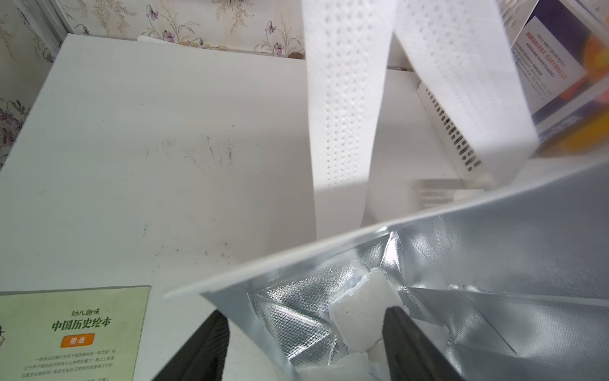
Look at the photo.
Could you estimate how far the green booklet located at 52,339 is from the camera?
I'd estimate 27.2 cm.
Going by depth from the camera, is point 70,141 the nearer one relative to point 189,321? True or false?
false
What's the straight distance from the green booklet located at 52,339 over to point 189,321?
roughly 13.5 cm
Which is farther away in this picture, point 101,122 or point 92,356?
Point 101,122, it's more distant.
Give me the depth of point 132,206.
Somewhere near 34.9 cm.
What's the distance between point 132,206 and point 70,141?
That's roughly 14.6 cm.
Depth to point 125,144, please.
38.8 cm or so.
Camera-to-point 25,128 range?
36.9 cm from the camera.
